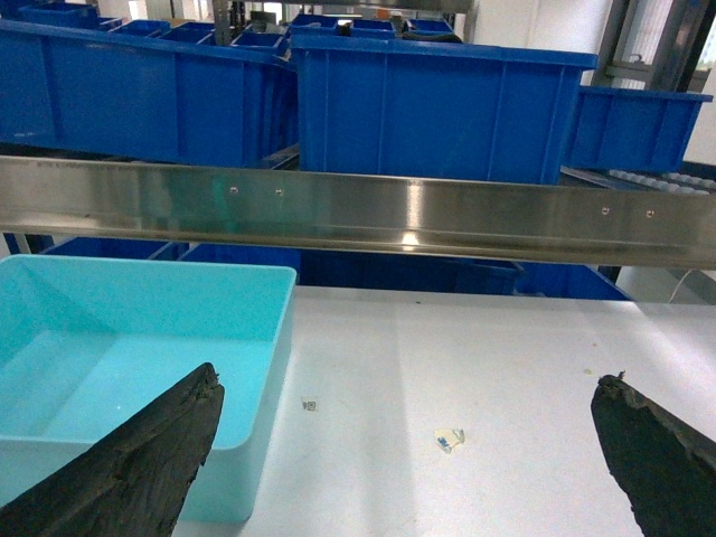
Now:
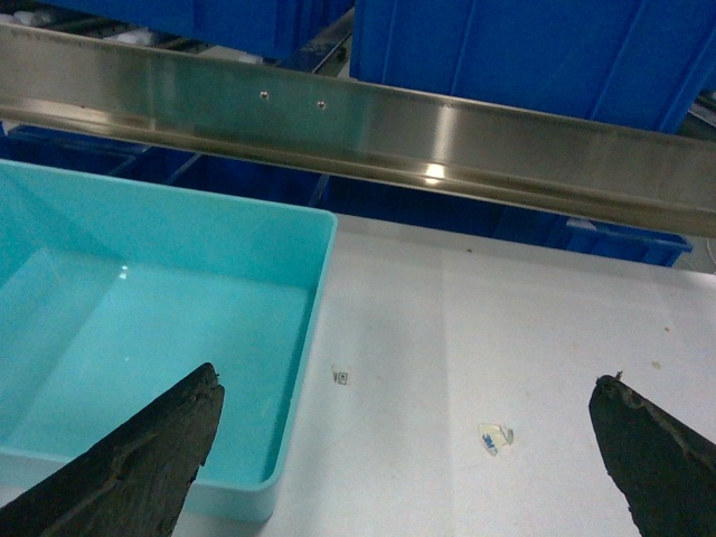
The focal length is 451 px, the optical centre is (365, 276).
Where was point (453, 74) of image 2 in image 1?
[377, 161]
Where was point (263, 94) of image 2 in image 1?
[233, 189]
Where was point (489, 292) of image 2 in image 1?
[437, 331]
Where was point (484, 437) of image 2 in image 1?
[439, 440]
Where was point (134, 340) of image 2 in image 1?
[126, 393]
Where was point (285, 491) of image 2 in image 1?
[262, 496]
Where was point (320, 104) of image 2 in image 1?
[278, 192]
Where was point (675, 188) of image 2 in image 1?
[569, 227]
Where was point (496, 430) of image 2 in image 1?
[449, 433]
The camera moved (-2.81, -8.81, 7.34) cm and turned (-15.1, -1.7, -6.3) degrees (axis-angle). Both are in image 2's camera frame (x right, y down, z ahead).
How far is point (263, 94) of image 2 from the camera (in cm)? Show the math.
Match in image 1: (233, 189)
Lens distortion: small
Without the rotation = (233, 189) rotated by (15.1, 1.7, 6.3) degrees = (254, 42)
Disparity in y = 42 - 94 = -52 px
Pixels from centre = 42 - 276 = -234 px
Depth = (focal length × move down - pixels from centre × move ahead) / disparity = (451 × (-8.81) - (-234) × 7.34) / (-52) = (-3973.31 - (-1717.56)) / (-52) = -2255.75 / (-52) = 43.4 cm
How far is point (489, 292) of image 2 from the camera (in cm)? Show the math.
Match in image 1: (437, 331)
Lens distortion: small
Without the rotation = (437, 331) rotated by (15.1, 1.7, 6.3) degrees = (451, 220)
Disparity in y = 220 - 292 = -72 px
Pixels from centre = 220 - 276 = -56 px
Depth = (focal length × move down - pixels from centre × move ahead) / disparity = (451 × (-8.81) - (-56) × 7.34) / (-72) = (-3973.31 - (-411.04)) / (-72) = -3562.27 / (-72) = 49.5 cm
